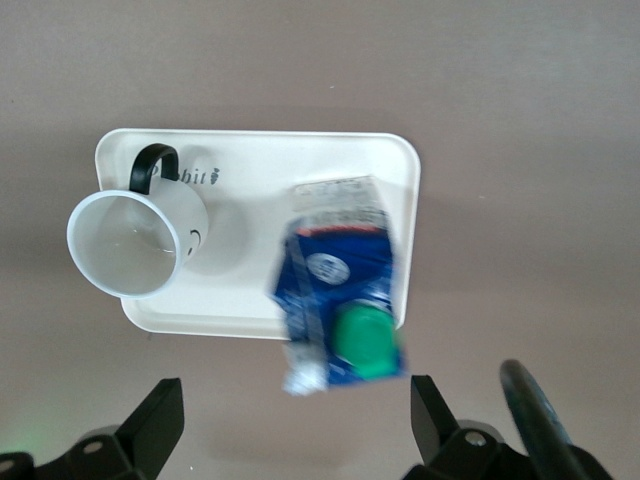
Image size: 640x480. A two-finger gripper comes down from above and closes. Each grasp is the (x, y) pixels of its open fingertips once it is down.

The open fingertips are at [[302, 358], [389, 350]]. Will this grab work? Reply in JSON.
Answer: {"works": false, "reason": "too_narrow"}

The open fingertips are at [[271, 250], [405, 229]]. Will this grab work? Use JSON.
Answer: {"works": false, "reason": "slips"}

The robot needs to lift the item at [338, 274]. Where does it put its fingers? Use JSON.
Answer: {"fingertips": [[270, 330], [410, 310]]}

